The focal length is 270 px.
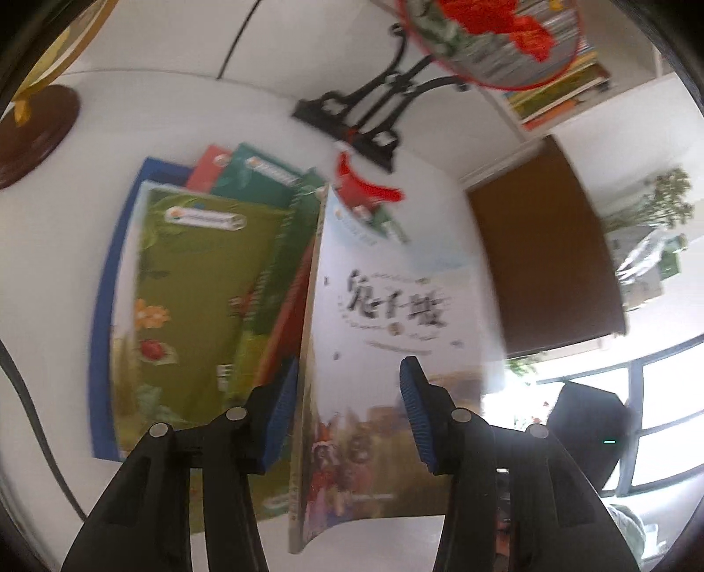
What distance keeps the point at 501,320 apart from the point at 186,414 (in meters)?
0.490

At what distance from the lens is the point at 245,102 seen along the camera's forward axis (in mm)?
234

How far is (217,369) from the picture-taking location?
0.458 ft

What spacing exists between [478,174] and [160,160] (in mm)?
545

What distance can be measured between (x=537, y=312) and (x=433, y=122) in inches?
14.21

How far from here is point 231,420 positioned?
7.1 cm

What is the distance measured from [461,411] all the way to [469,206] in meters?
0.516

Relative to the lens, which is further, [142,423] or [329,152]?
[329,152]

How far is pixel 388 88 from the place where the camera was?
243 mm

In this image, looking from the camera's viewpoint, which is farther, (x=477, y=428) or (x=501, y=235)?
(x=501, y=235)

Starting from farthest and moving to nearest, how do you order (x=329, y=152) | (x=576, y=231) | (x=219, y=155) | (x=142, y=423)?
(x=576, y=231), (x=329, y=152), (x=219, y=155), (x=142, y=423)

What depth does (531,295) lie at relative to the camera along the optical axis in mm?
400

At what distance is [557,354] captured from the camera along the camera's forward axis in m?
1.304

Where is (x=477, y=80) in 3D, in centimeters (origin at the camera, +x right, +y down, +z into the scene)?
(14.2, -23.5, 20.4)

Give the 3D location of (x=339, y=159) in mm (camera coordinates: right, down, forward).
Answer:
(-11, -156, 289)

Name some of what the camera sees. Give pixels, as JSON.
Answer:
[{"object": "tabletop", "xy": [62, 247]}]

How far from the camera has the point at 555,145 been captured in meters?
0.334

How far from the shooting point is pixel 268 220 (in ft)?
0.614
